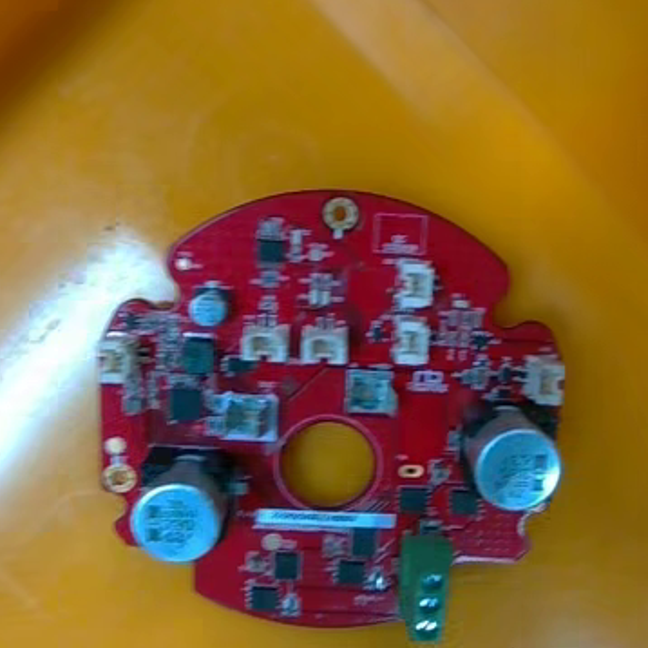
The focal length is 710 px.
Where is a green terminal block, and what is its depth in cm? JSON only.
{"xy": [422, 587], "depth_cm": 13.6}
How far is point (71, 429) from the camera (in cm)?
14.9
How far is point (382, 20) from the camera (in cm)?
14.6
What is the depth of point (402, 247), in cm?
13.4
